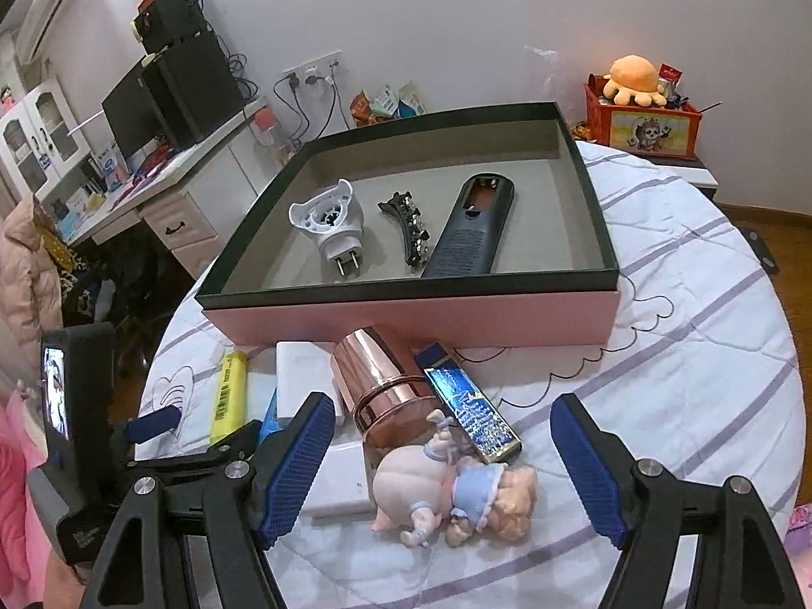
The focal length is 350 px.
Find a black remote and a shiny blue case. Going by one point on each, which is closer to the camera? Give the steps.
Black remote: pixel (470, 227), depth ~ 25.3 cm
Shiny blue case: pixel (474, 411), depth ~ 17.3 cm
Depths: 17.3 < 25.3
Closer: shiny blue case
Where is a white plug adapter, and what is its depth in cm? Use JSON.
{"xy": [331, 223], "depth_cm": 27.3}
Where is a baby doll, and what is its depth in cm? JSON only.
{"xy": [459, 492], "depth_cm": 14.0}
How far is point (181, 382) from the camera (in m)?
0.241
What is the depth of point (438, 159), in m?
0.352
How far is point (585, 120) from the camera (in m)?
0.982
